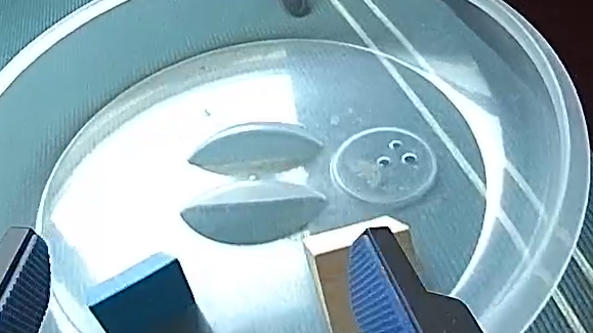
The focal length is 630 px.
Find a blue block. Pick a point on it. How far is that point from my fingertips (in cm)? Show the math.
Where the fingertips would meet: pixel (209, 247), depth: about 12.9 cm
Blue block: pixel (145, 294), depth: about 17.8 cm
Forward = object depth - fingertip depth = 17.8 - 12.9 = 4.9 cm
Right of the fingertips: about -1.8 cm
Down from the fingertips: about 2.9 cm
Distance = sqrt(forward^2 + right^2 + down^2) = sqrt(4.9^2 + (-1.8)^2 + 2.9^2) = 6.0 cm
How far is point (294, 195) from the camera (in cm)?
21.9
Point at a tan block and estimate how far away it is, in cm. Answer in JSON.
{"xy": [328, 248], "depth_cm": 17.7}
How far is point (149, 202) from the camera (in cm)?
23.3
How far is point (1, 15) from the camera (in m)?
0.379
